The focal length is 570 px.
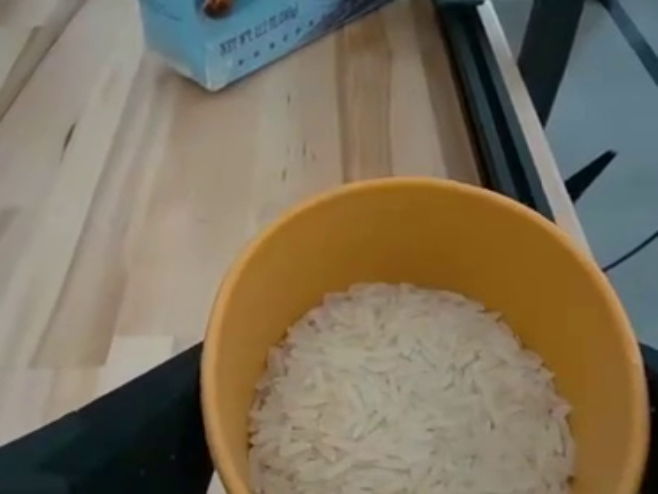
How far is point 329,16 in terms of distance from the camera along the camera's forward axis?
34.0 centimetres

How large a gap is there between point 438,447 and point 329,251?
0.149 ft

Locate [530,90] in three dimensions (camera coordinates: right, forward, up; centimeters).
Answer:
(13.9, 38.8, 10.8)

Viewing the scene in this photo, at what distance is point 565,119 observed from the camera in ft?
5.27

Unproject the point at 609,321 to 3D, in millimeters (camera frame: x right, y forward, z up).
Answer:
(47, 92, -12)

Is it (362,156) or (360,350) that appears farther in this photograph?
(362,156)

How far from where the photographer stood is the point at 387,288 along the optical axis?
0.410 feet

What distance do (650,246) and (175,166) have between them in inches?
51.07

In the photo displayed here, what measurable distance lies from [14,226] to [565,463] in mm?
239

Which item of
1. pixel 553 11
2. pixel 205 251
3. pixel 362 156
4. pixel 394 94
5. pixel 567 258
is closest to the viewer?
pixel 567 258

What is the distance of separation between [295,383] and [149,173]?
0.635ft

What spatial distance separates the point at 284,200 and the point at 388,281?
141 mm

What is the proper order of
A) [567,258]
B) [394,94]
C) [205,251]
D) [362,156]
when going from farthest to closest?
[394,94] > [362,156] > [205,251] > [567,258]

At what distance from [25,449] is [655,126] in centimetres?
184.3

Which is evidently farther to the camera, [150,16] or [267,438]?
[150,16]

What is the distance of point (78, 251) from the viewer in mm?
243

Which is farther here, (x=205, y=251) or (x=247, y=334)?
(x=205, y=251)

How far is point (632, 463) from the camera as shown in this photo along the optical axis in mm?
76

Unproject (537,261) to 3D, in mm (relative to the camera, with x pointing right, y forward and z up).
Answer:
(39, 105, -3)

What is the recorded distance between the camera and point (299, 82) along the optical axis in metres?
0.32

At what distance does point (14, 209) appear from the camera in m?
0.26

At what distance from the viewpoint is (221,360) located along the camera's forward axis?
3.51 inches

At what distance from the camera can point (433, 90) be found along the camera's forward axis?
317 millimetres
